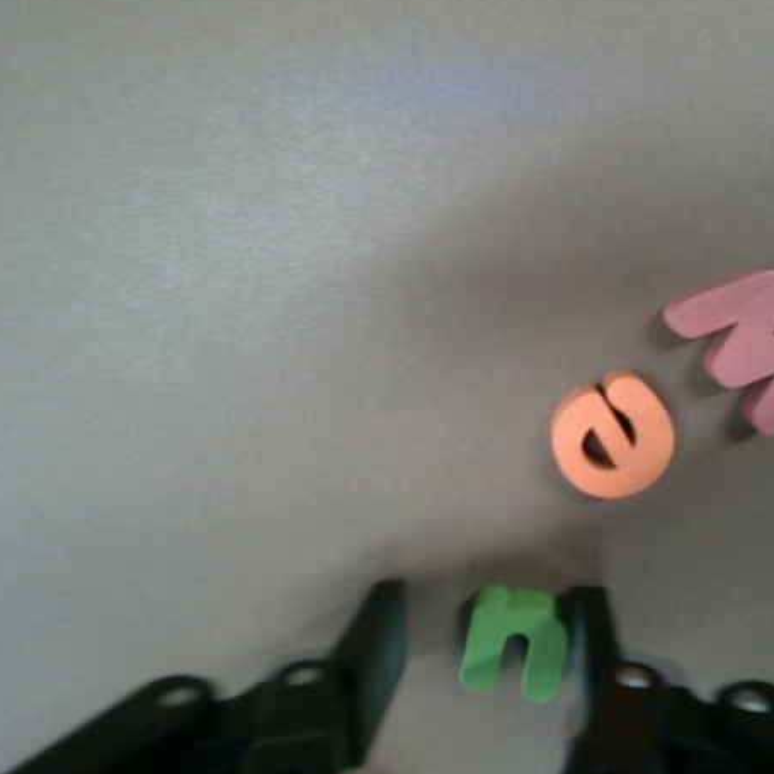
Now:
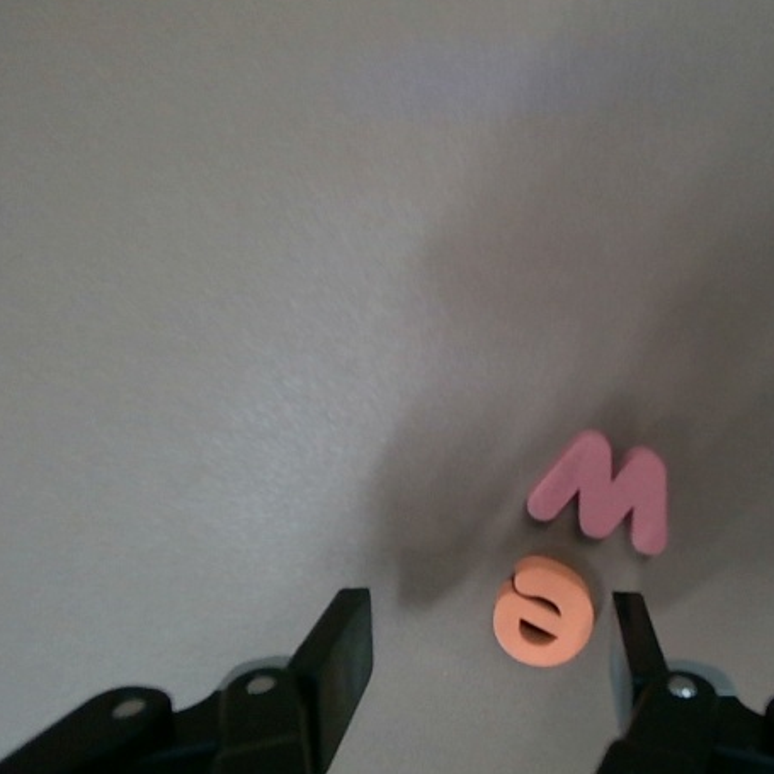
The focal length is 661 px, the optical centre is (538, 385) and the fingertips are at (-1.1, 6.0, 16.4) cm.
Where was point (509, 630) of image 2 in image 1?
[572, 437]
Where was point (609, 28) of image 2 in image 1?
out of view
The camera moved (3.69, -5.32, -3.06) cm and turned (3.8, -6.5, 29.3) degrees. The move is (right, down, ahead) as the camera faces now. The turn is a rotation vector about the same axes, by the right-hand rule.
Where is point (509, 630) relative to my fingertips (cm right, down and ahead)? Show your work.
Match in image 1: (572, 437)
Lens distortion: small
Without the rotation = (572, 437) rotated by (-3.8, 6.5, -29.3) degrees = (678, 438)
Shift in y = 438 - 630 = -192 px
Pixels from centre = 438 - 385 = 53 px
Depth = (focal length × move down - pixels from centre × move ahead) / shift = (661 × (-5.32) - 53 × (-3.06)) / (-192) = (-3516.52 - (-162.18)) / (-192) = -3354.34 / (-192) = 17.5 cm
Right of the camera = (x - centre x) × depth / focal length = (509 - 538) × 17.5 / 661 = -0.8 cm
Down from the camera = (y - centre y) × depth / focal length = (630 - 385) × 17.5 / 661 = 6.5 cm
From the fingertips = (right, down, depth) - fingertips = (-0.8, 6.5, 17.5) - (-1.1, 6.0, 16.4) = (0.3, 0.5, 1.1) cm
Between the fingers? maybe
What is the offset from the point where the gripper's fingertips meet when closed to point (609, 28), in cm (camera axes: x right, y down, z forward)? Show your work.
Match in image 1: out of view, so can't triangulate
Depth by eye ≈ 15.5 cm
Right of the camera = (x - centre x) × depth / focal length = (609 - 538) × 15.5 / 661 = 1.7 cm
Down from the camera = (y - centre y) × depth / focal length = (28 - 385) × 15.5 / 661 = -8.4 cm
From the fingertips = (right, down, depth) - fingertips = (1.7, -8.4, 15.5) - (-1.1, 6.0, 16.4) = (2.8, -14.4, -0.9) cm
Between the fingers? no
